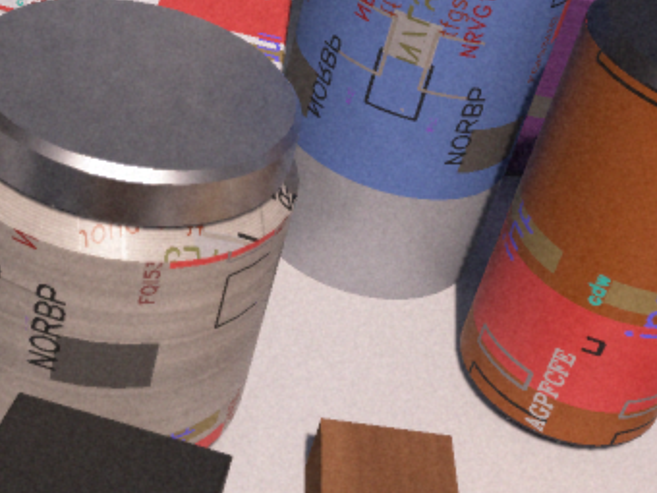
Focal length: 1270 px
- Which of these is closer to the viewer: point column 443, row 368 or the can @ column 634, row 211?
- The can @ column 634, row 211.
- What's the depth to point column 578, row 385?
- Around 35.1 cm.
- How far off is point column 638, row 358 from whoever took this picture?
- Around 34.4 cm.
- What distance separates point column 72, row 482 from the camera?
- Around 27.6 cm.
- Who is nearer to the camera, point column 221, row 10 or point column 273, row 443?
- Point column 273, row 443.
